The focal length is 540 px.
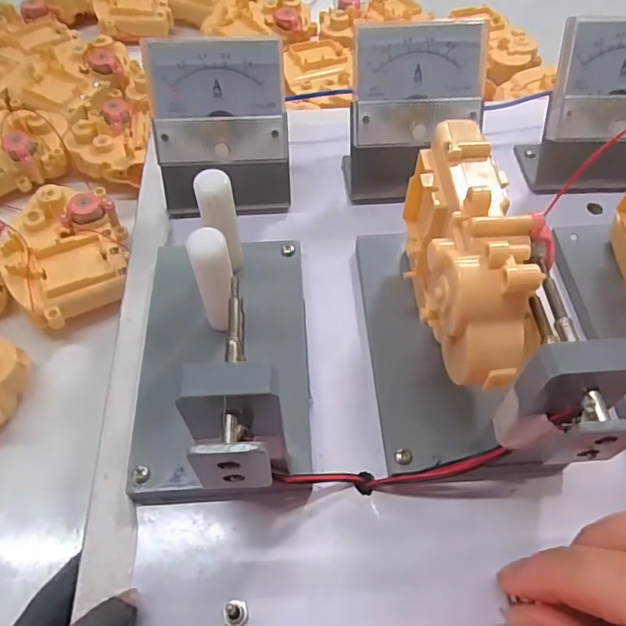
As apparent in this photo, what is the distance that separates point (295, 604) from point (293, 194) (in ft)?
0.65

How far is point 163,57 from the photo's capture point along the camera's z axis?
0.25 m

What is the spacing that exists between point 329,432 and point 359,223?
0.12 metres

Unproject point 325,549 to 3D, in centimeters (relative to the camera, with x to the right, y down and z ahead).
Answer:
(0.5, 8.6, 19.5)

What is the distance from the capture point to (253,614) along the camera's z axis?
183mm

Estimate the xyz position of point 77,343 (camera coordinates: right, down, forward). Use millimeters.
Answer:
(-139, 18, 318)

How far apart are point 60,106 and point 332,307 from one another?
297mm

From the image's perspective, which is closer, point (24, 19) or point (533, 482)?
point (533, 482)

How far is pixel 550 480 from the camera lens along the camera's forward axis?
0.681 ft

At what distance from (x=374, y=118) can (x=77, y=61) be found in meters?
0.31

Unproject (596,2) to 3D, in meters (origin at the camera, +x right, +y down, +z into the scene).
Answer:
(0.303, -0.331, 0.571)

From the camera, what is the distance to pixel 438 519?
199mm

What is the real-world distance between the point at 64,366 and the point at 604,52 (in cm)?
33.0

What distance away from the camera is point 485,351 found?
172 millimetres

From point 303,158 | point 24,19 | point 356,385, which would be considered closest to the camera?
point 356,385

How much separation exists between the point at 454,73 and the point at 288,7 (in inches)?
10.73

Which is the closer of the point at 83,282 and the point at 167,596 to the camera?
the point at 167,596

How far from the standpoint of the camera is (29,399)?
0.30m

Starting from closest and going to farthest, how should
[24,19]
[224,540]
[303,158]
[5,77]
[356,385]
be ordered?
1. [224,540]
2. [356,385]
3. [303,158]
4. [5,77]
5. [24,19]

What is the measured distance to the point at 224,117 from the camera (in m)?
0.26

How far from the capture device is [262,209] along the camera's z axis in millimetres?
284

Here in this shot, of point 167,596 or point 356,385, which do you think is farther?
point 356,385

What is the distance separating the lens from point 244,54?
0.25 metres
